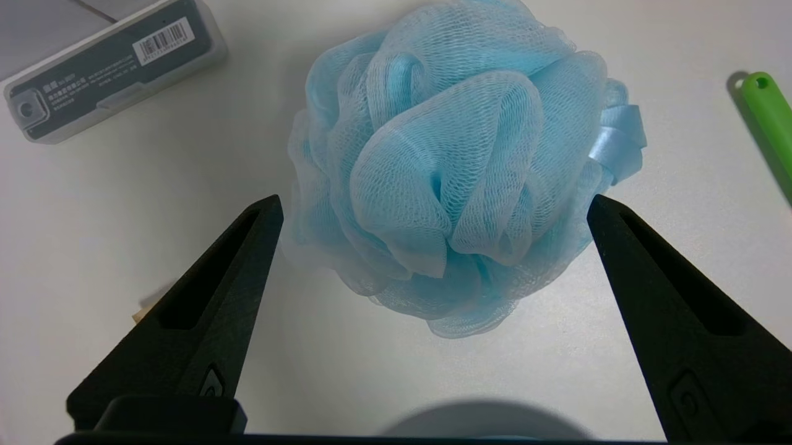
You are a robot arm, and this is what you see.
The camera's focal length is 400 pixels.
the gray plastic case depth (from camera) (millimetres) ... 225
